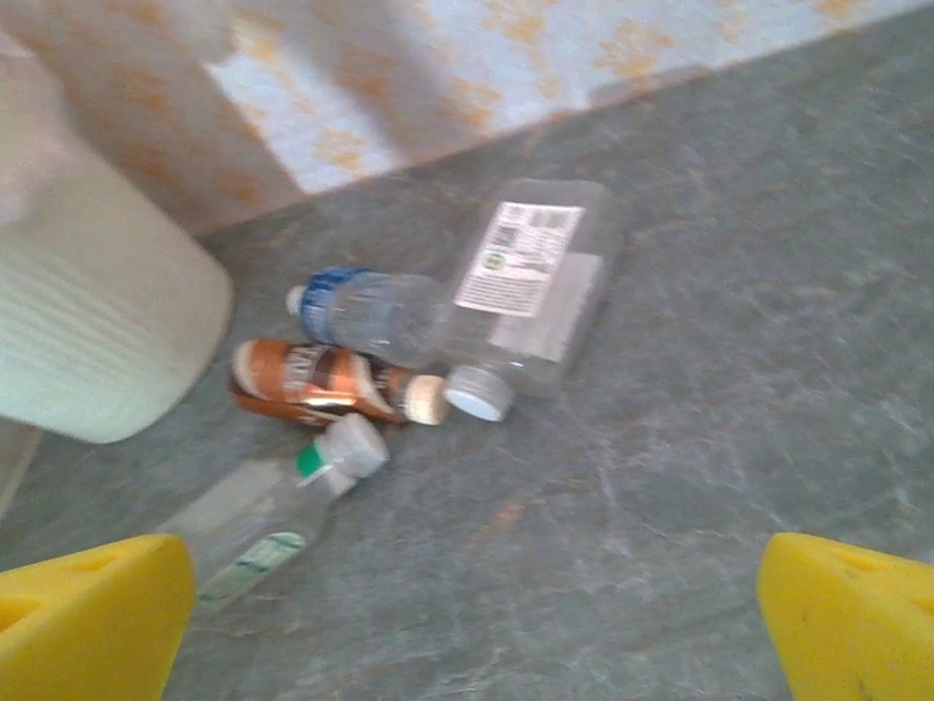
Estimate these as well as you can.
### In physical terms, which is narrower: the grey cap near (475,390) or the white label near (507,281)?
The grey cap

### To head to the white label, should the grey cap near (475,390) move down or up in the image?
Up

